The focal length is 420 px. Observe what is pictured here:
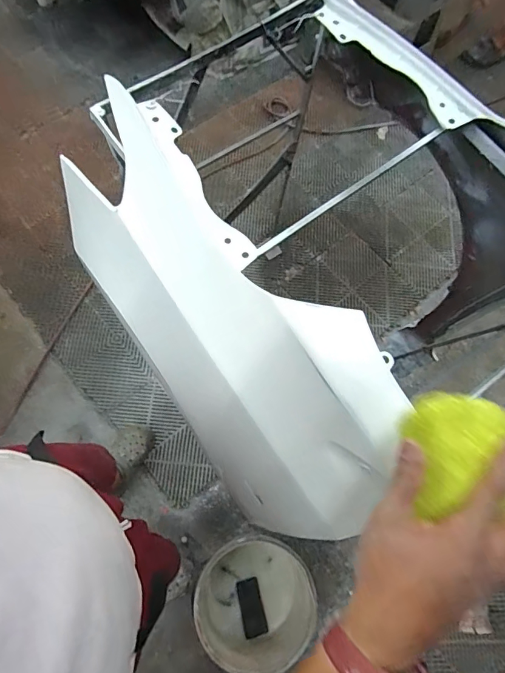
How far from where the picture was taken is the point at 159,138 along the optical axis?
0.643 m

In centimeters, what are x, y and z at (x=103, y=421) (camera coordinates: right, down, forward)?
(-51.3, 29.3, 145.7)

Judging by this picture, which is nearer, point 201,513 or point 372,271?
point 201,513

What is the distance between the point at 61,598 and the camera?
1.066 feet

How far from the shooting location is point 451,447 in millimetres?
354

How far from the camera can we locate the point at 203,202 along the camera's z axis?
0.612 metres

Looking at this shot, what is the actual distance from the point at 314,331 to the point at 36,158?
70.46 inches

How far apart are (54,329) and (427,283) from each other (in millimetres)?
1461

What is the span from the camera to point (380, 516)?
0.332 m

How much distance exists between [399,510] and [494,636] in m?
1.405

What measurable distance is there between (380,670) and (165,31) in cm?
231.4

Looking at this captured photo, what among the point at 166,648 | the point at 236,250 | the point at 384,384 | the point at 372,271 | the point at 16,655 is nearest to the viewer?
the point at 16,655

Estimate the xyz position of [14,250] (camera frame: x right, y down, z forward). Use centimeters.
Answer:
(-93.0, -33.6, 165.7)

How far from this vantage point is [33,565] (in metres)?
0.323

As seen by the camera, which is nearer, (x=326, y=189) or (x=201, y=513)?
(x=201, y=513)

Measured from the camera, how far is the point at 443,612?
0.292 metres

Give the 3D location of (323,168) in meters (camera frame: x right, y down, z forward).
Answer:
(0.312, -0.743, 1.867)

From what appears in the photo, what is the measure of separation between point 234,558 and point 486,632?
821 millimetres

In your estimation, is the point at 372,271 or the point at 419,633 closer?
the point at 419,633

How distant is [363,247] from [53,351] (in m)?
1.265

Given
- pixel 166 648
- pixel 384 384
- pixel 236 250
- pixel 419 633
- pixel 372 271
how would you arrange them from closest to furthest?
1. pixel 419 633
2. pixel 384 384
3. pixel 236 250
4. pixel 166 648
5. pixel 372 271

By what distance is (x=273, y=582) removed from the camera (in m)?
1.232

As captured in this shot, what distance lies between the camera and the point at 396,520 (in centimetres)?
32.4
